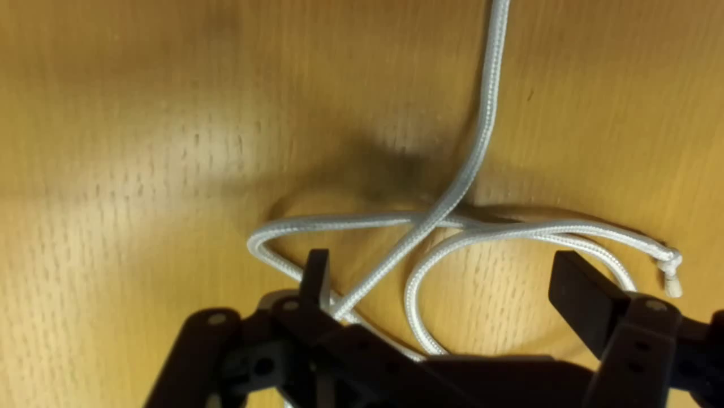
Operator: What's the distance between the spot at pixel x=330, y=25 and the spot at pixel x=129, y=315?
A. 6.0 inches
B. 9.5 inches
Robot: A.
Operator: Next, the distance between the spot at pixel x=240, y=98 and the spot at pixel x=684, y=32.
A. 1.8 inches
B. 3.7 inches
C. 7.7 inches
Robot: C.
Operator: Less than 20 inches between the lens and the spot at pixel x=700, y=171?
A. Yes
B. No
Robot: A.
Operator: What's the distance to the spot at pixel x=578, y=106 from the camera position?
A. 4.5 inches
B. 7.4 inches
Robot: B.
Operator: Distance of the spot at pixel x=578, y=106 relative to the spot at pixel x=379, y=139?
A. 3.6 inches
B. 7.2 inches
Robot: A.
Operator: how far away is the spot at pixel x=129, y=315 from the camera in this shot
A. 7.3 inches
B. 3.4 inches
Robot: A.
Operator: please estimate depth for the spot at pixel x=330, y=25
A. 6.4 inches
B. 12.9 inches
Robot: A.
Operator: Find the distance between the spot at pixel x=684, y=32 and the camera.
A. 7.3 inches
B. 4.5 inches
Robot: A.
